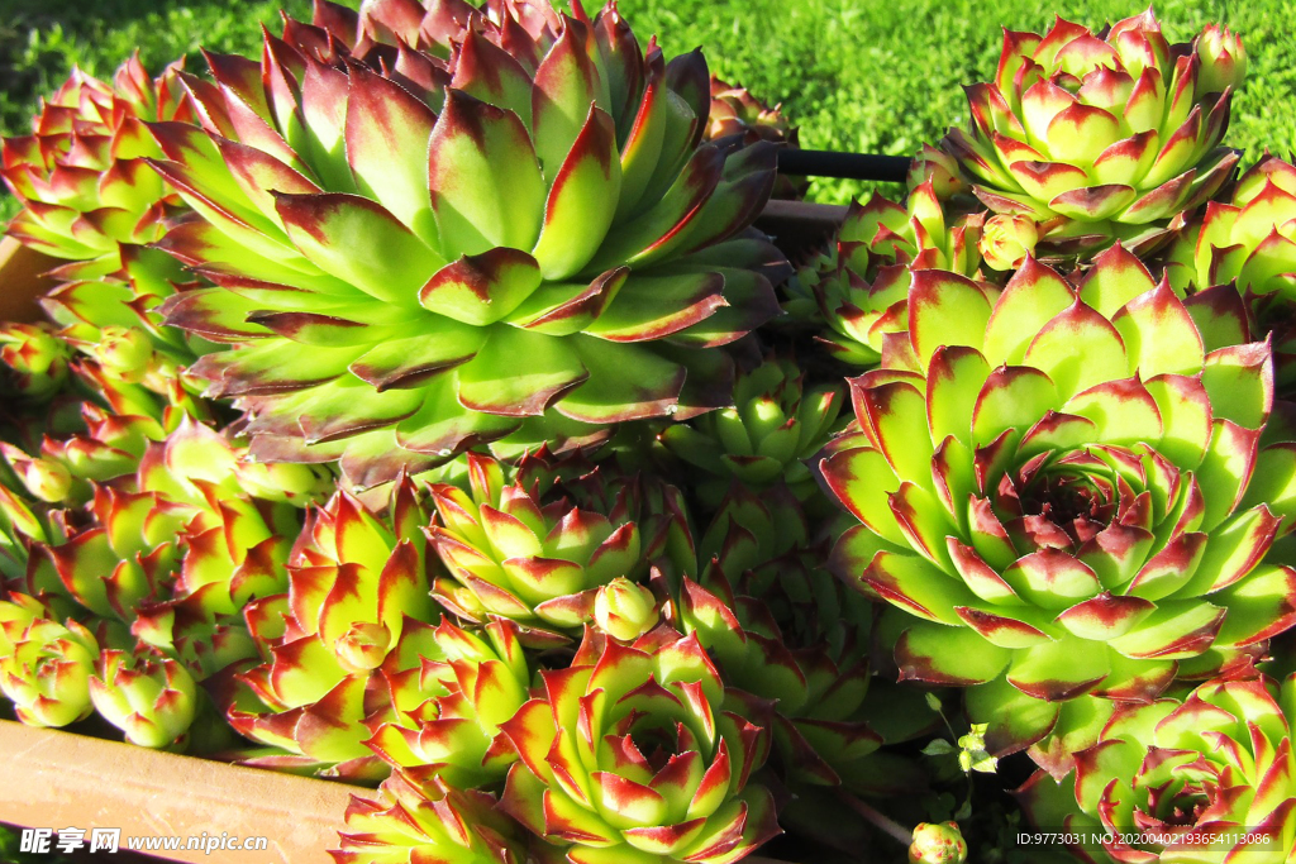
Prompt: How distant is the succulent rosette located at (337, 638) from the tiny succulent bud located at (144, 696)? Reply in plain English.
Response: Going straight from the tiny succulent bud located at (144, 696) to the succulent rosette located at (337, 638) covers 0.036 m.

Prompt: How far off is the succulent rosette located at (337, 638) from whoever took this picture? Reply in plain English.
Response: The picture puts the succulent rosette located at (337, 638) at a depth of 0.230 m.

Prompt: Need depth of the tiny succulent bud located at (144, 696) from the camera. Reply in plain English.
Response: The estimated depth of the tiny succulent bud located at (144, 696) from the camera is 0.239 m.

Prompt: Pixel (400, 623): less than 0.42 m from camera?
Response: Yes.

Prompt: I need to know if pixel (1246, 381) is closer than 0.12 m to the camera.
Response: No.

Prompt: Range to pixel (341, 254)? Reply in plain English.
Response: The z-distance from the camera to pixel (341, 254) is 0.219 m.

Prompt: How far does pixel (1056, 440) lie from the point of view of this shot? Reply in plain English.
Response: In camera coordinates, pixel (1056, 440) has a depth of 0.222 m.

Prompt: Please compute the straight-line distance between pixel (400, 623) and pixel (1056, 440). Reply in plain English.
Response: Straight-line distance, pixel (400, 623) to pixel (1056, 440): 0.106 m.

